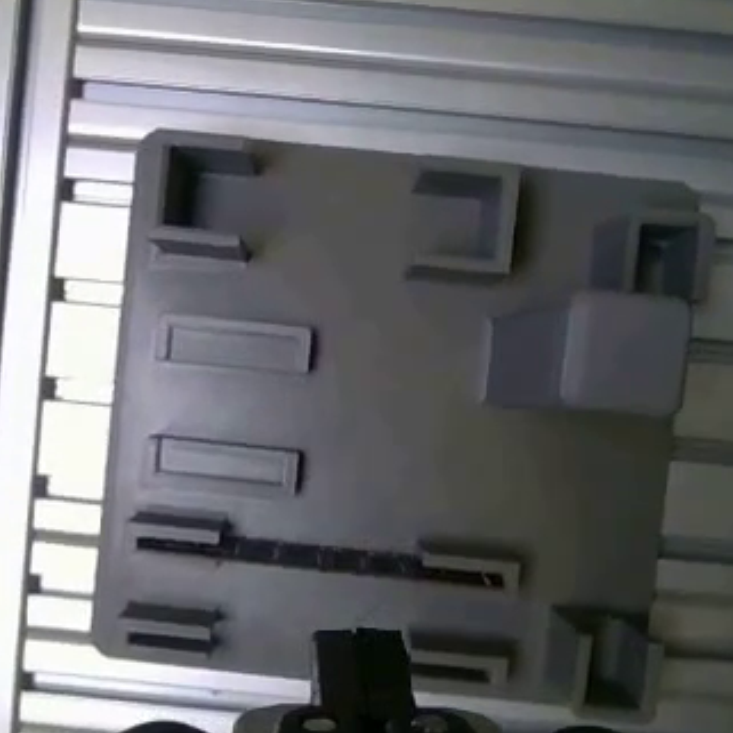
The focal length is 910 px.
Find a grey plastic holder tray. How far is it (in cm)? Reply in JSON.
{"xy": [320, 471], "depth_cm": 34.9}
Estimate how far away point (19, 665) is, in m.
0.367
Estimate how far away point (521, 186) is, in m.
0.344
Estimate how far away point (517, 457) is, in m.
0.349
